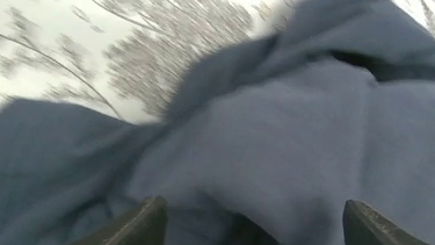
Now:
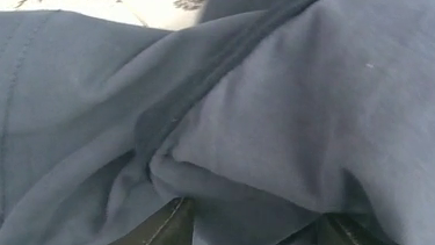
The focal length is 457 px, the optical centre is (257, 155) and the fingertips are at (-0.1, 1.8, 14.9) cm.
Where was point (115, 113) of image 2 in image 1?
[90, 169]
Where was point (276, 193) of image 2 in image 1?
[185, 211]
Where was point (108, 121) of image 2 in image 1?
[85, 174]
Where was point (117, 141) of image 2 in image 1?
[88, 187]
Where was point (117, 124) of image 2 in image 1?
[91, 177]
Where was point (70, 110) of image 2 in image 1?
[63, 161]
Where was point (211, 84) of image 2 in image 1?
[147, 150]
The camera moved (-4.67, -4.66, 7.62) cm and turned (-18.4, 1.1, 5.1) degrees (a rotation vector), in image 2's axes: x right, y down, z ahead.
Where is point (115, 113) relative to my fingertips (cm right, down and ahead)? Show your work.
Same point in image 1: (90, 169)
Lens distortion: small
Without the rotation = (90, 169) rotated by (18.4, -1.1, -5.1) degrees = (69, 34)
Disparity in y = 34 - 113 = -79 px
Pixels from centre = 34 - 155 = -121 px
Depth = (focal length · move down - pixels from centre · move ahead) / disparity = (457 · (-4.66) - (-121) · 7.62) / (-79) = (-2129.62 - (-922.02)) / (-79) = -1207.6 / (-79) = 15.3 cm
Right of the camera = (x - centre x) · depth / focal length = (115 - 257) · 15.3 / 457 = -4.8 cm
Down from the camera = (y - centre y) · depth / focal length = (113 - 155) · 15.3 / 457 = -1.4 cm
From the fingertips = (right, down, depth) - fingertips = (-4.8, -1.4, 15.3) - (-0.1, 1.8, 14.9) = (-4.7, -3.2, 0.4) cm
Between the fingers? no
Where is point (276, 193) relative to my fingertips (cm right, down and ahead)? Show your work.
Same point in image 1: (185, 211)
Lens distortion: small
Without the rotation = (185, 211) rotated by (18.4, -1.1, -5.1) degrees = (174, 70)
Disparity in y = 70 - 193 = -123 px
Pixels from centre = 70 - 155 = -85 px
Depth = (focal length · move down - pixels from centre · move ahead) / disparity = (457 · (-4.66) - (-85) · 7.62) / (-123) = (-2129.62 - (-647.7)) / (-123) = -1481.92 / (-123) = 12.0 cm
Right of the camera = (x - centre x) · depth / focal length = (276 - 257) · 12.0 / 457 = 0.5 cm
Down from the camera = (y - centre y) · depth / focal length = (193 - 155) · 12.0 / 457 = 1.0 cm
From the fingertips = (right, down, depth) - fingertips = (0.5, 1.0, 12.0) - (-0.1, 1.8, 14.9) = (0.6, -0.8, -2.9) cm
Between the fingers? no
